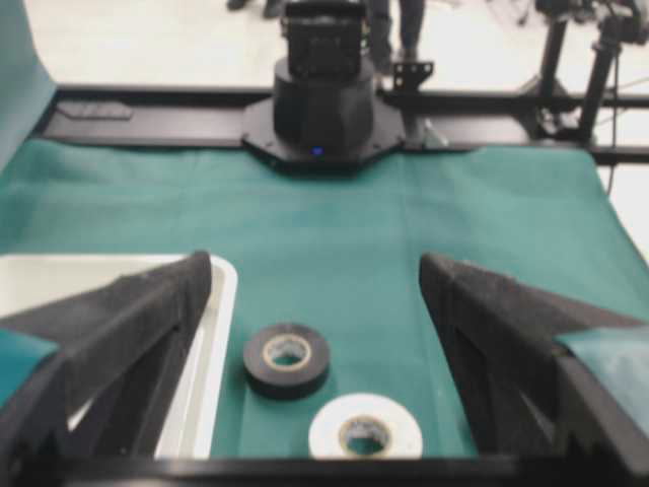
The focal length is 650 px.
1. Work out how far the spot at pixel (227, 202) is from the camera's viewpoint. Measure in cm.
70.8
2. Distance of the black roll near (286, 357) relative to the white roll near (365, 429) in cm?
9.7
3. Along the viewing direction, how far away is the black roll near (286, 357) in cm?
51.8
